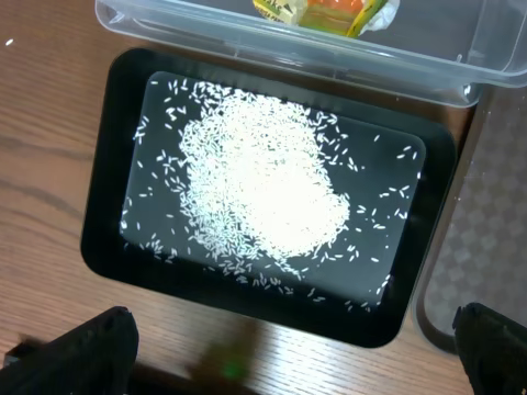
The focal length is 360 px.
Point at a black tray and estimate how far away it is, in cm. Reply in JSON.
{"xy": [363, 327], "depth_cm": 31.3}
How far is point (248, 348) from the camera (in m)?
0.339
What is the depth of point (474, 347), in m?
0.087
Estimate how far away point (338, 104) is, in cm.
29.7
